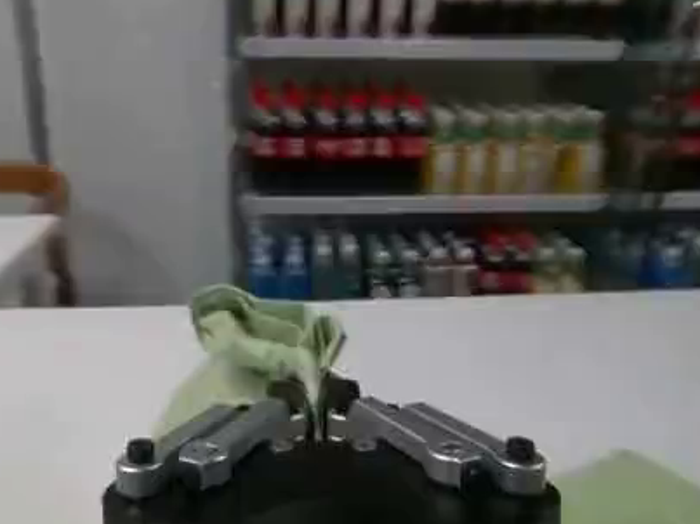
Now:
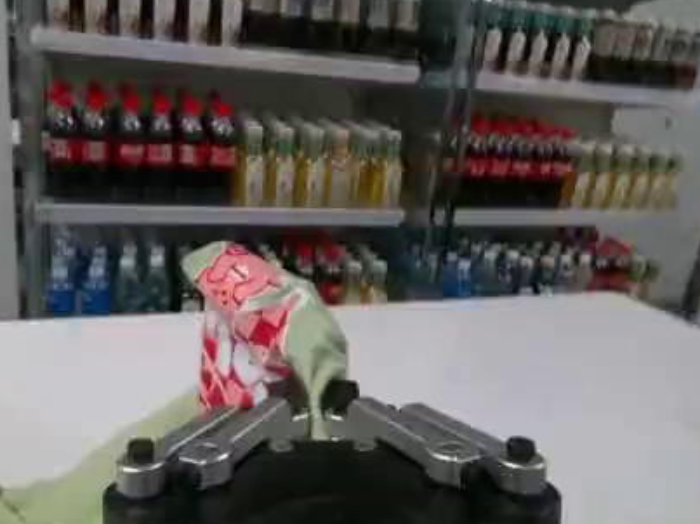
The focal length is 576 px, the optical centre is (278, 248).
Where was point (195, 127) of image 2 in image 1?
[387, 119]
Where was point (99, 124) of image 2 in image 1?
[297, 121]
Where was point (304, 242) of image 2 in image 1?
[494, 229]
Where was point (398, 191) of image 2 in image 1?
[599, 175]
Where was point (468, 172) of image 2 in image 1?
[681, 152]
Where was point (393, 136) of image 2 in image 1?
[594, 117]
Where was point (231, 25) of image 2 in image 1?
[424, 16]
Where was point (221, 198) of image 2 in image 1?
[413, 187]
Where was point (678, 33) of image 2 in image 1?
out of view
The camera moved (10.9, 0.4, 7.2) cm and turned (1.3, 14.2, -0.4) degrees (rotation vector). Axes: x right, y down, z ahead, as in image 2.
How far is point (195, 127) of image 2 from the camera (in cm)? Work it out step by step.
Match in image 1: (387, 119)
Lens distortion: small
With the camera's turn undone = (387, 119) rotated by (-1.3, -14.2, 0.4) degrees = (244, 135)
Shift in x = 244 − 195 = 49 px
Pixels from centre = 244 − 278 = -34 px
Depth = (focal length × move right − pixels from centre × move ahead) ÷ shift = (576 × 10.9 − (-34) × 7.2) ÷ 49 = (6278.4 − (-244.8)) ÷ 49 = 6523.2 ÷ 49 = 133.1 cm
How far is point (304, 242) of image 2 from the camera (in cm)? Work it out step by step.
Match in image 1: (494, 229)
Lens distortion: small
With the camera's turn undone = (494, 229) rotated by (-1.3, -14.2, 0.4) degrees = (342, 244)
Shift in x = 342 − 304 = 38 px
Pixels from centre = 342 − 278 = 64 px
Depth = (focal length × move right − pixels from centre × move ahead) ÷ shift = (576 × 10.9 − 64 × 7.2) ÷ 38 = (6278.4 − 460.8) ÷ 38 = 5817.6 ÷ 38 = 153.1 cm
